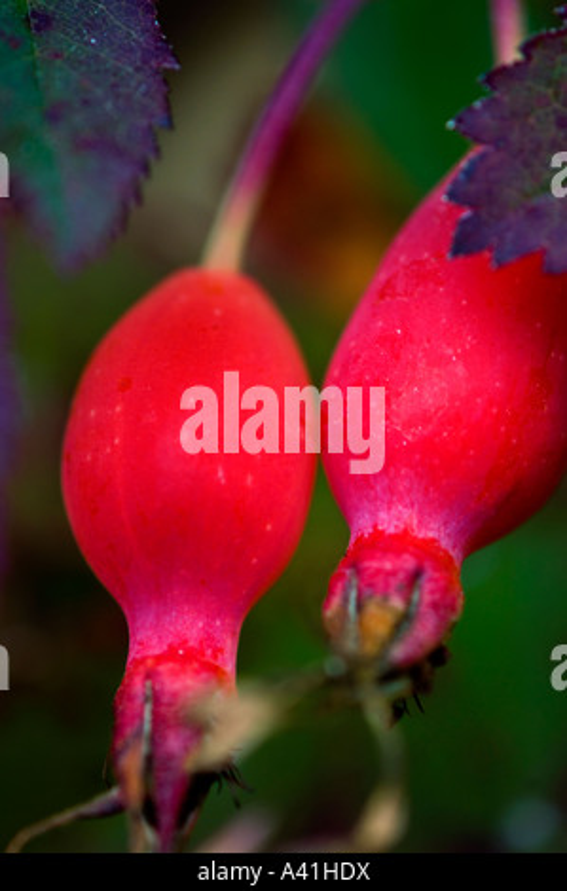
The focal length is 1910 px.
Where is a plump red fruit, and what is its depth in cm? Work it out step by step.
Position in the image: (182, 503)
Edges: (165, 844), (194, 275)
Span in the image = √((194 - 165)² + (844 - 275)²) = 570 px
Real span ≈ 2.8 cm
Distance = focal length × real span / span in the image = 1910 × 2.8 / 570 = 9.4 cm
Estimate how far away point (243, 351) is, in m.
0.099
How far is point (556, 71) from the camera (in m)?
0.093
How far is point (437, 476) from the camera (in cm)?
9.1
